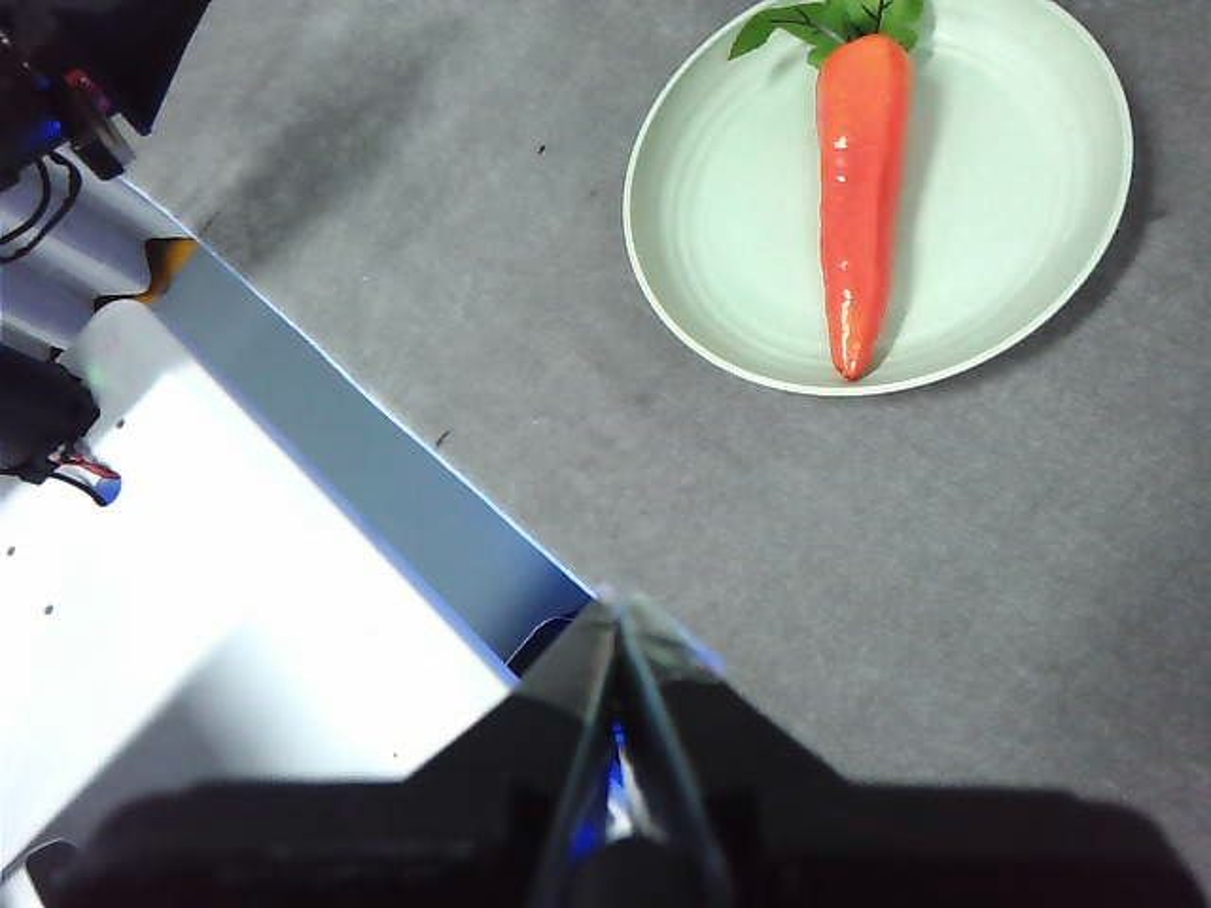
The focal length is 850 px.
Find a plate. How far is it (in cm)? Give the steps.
Pixel: (1018, 127)
Endpoints: (625, 197), (1124, 197)
Size in pixels = 1124 − 625 = 499 px
Actual size ≈ 19.6 cm
Distance from the camera = focal length × actual size ÷ size in pixels = 850 × 19.6 ÷ 499 = 33.4 cm
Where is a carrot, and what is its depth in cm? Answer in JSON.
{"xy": [859, 42], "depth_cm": 34.0}
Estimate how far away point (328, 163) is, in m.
0.47
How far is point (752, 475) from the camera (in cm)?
35.0
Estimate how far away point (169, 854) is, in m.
0.05
